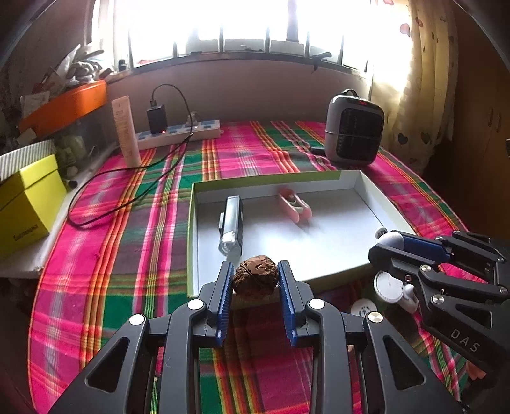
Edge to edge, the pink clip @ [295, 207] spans 2.5 centimeters.
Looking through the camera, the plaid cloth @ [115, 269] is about 17.4 centimeters away.
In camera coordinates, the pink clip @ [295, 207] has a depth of 22.9 centimeters.
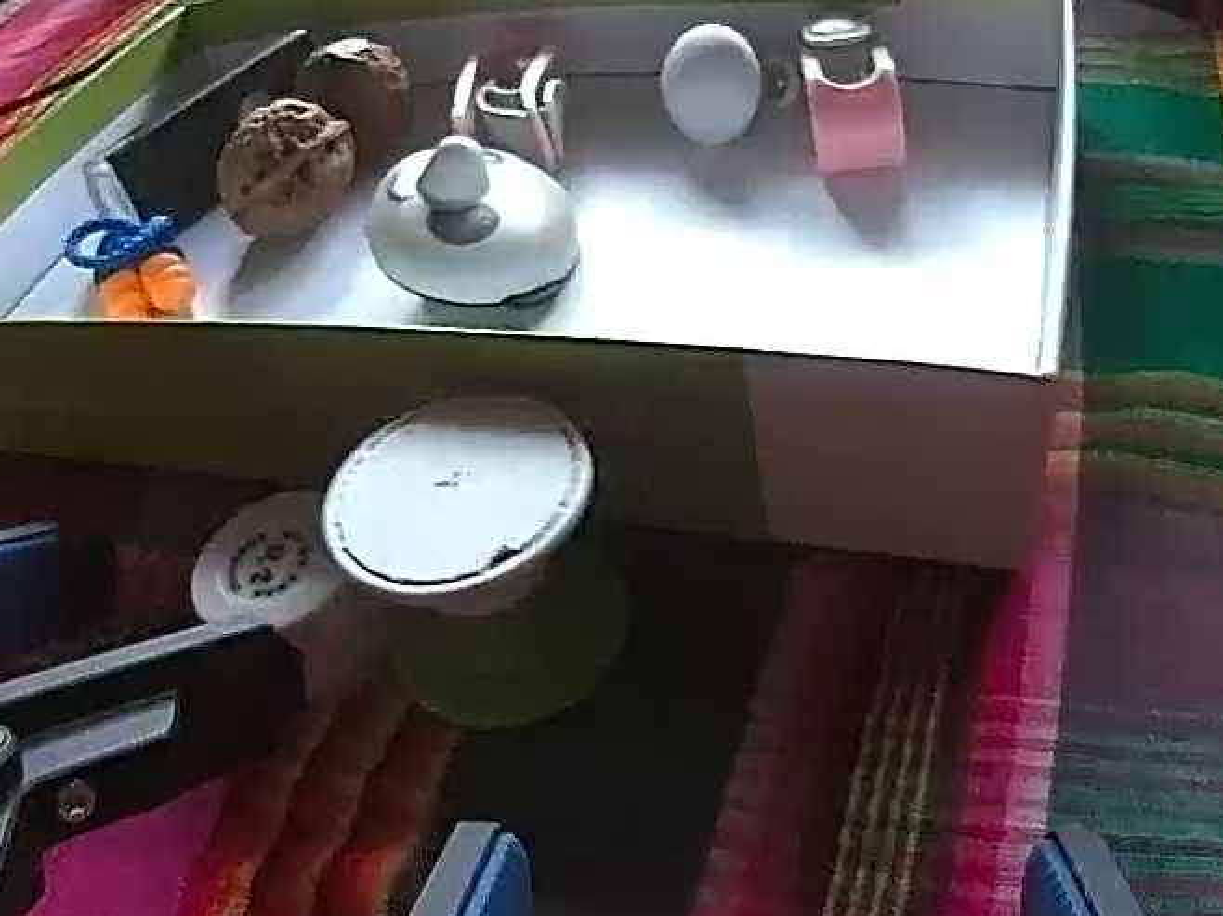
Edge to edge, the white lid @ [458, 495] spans 3.4 centimeters.
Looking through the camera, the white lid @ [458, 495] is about 13.5 centimeters away.
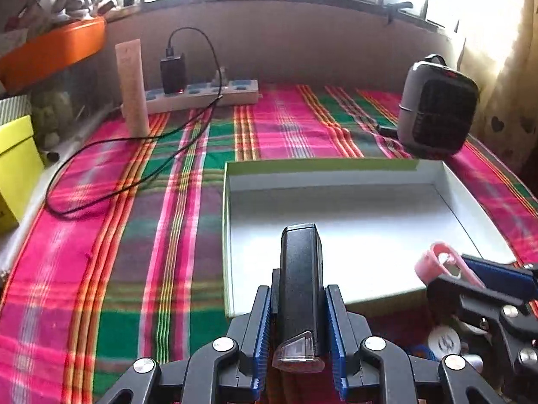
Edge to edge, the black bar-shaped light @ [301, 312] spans 2.0 centimeters.
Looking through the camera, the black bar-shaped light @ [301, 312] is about 10.2 centimeters away.
